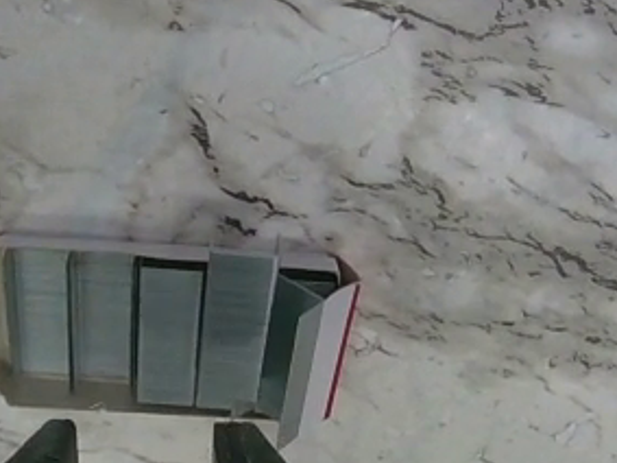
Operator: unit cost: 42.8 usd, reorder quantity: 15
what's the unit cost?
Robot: 42.8 usd
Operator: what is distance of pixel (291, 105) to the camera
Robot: Close to 6.1 inches.
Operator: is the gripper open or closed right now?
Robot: it's open
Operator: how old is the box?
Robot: can't tell from the photo
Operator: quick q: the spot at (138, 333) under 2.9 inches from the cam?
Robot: No
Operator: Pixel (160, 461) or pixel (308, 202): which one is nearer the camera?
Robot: Pixel (308, 202) is nearer.
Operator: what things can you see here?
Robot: an open box with grey metallic-looking pieces, a marbled surface, two dark gripper tips
